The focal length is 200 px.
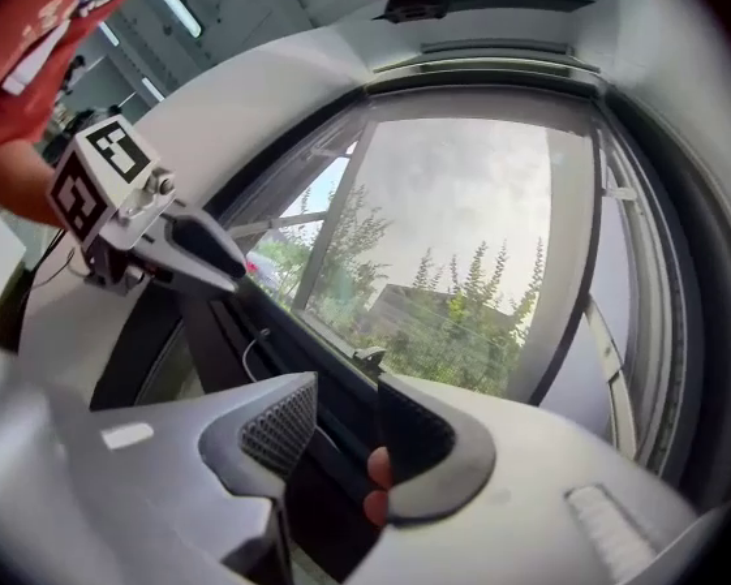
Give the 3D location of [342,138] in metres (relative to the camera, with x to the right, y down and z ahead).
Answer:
(-0.065, -0.485, 0.517)

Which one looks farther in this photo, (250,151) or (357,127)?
(357,127)

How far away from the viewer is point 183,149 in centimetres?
23.9

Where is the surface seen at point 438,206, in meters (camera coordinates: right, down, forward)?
(0.187, -0.213, 0.459)

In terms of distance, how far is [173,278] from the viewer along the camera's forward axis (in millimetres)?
123

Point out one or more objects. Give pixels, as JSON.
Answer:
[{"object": "rail", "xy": [254, 352]}]

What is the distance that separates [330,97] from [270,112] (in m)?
0.224

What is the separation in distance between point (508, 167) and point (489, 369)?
0.468 metres

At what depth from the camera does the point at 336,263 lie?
0.606 metres

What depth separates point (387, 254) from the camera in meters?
0.521

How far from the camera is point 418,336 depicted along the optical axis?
467mm

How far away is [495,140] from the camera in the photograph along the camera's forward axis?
38.5 cm

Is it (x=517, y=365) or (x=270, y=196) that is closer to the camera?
(x=517, y=365)

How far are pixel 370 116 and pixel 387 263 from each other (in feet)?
1.775

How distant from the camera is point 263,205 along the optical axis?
42.9 centimetres

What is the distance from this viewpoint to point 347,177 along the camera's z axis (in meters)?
0.580

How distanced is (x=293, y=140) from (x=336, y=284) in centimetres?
42.8
